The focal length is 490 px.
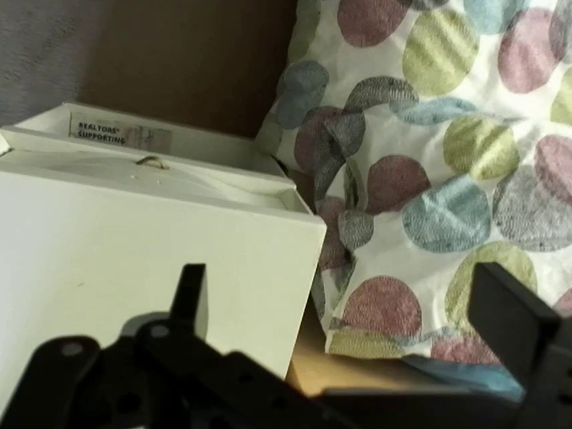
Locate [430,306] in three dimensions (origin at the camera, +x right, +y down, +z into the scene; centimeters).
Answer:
(21.9, 14.1, 76.9)

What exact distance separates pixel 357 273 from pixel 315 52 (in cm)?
46.3

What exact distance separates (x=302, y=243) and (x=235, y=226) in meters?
0.090

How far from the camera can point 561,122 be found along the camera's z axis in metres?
1.007

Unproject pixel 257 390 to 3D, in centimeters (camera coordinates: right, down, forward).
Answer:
(-0.5, 3.2, 8.8)

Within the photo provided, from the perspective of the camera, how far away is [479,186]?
81.7cm

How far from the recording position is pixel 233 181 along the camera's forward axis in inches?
31.52

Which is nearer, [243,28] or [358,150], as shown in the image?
[358,150]

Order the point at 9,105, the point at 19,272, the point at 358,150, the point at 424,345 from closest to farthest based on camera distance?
1. the point at 19,272
2. the point at 424,345
3. the point at 358,150
4. the point at 9,105

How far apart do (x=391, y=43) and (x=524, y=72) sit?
0.260 m

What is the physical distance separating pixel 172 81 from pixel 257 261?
0.728 m

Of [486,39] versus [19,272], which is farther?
[486,39]

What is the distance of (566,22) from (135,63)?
0.899 metres

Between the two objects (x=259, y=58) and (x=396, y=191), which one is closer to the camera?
(x=396, y=191)

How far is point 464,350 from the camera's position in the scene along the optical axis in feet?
2.590

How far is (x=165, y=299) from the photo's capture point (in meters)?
0.616

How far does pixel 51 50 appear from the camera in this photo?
1.112 m

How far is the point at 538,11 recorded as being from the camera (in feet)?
3.084

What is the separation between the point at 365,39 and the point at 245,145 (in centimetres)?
40.7

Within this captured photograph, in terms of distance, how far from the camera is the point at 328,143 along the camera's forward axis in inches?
38.32

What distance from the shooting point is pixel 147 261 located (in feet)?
1.943

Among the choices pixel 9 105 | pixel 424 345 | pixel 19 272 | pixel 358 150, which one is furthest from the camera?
pixel 9 105

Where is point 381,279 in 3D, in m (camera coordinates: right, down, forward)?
(0.151, 0.103, 0.794)
